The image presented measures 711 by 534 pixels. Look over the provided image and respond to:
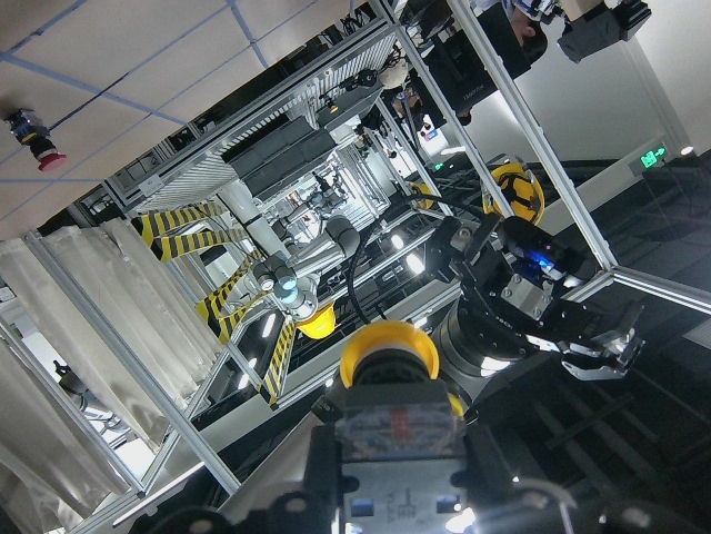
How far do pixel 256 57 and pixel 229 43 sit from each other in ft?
0.61

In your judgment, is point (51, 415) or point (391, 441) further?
point (51, 415)

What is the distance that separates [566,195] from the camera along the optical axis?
1308mm

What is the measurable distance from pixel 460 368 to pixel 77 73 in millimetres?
632

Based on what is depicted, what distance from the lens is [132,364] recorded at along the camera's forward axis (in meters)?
1.40

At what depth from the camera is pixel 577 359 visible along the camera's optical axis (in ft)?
1.21

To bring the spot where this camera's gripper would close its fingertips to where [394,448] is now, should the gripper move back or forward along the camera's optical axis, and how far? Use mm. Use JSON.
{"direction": "back", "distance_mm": 27}

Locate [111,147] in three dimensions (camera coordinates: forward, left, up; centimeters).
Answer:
(108.4, 51.9, 25.6)

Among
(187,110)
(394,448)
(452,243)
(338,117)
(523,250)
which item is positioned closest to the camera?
(394,448)

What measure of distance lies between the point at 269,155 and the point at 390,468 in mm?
2057

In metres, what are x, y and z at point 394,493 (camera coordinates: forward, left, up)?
(0.132, -0.009, -0.057)

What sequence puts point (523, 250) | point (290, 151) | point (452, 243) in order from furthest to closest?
point (290, 151), point (523, 250), point (452, 243)

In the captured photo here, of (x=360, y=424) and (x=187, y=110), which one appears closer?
(x=360, y=424)

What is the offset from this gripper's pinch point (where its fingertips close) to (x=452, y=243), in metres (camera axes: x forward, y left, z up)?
(0.187, -0.051, 0.075)

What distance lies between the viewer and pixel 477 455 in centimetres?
13.0

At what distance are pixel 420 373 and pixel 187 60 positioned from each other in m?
0.88

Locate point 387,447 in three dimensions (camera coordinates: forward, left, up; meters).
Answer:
(0.134, -0.007, -0.046)

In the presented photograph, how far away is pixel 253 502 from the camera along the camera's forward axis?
1.780ft

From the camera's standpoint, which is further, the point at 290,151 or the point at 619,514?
the point at 290,151

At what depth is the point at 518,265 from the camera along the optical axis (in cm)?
40.1

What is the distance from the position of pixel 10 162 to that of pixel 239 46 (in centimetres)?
45.4

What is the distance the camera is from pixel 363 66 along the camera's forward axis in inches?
86.63

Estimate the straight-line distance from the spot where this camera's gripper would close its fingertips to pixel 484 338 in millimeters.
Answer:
254

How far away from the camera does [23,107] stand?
26.90 inches

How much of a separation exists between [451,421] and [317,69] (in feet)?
6.16

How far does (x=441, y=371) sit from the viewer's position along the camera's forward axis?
47.6cm

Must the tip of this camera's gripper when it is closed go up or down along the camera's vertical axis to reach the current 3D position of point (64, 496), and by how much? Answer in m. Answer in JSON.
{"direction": "down", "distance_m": 0.869}
